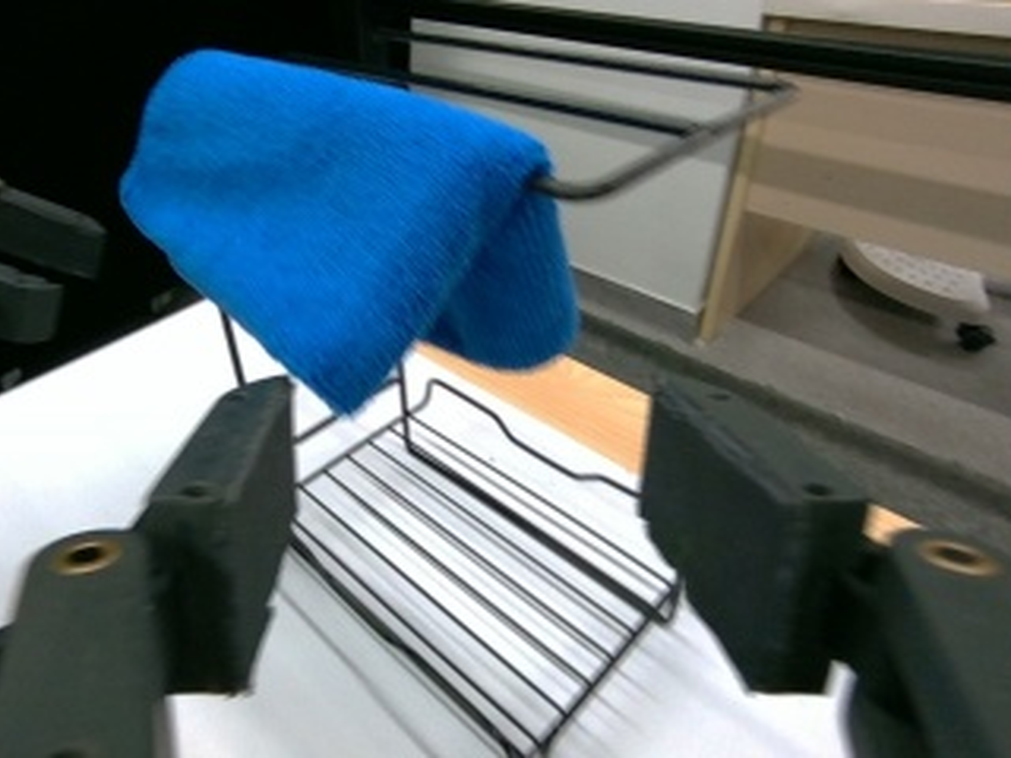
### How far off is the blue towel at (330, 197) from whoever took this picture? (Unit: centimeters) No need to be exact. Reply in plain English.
The blue towel at (330, 197) has a depth from the camera of 17 cm.

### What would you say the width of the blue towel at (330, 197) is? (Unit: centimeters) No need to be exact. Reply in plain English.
The width of the blue towel at (330, 197) is 7 cm.

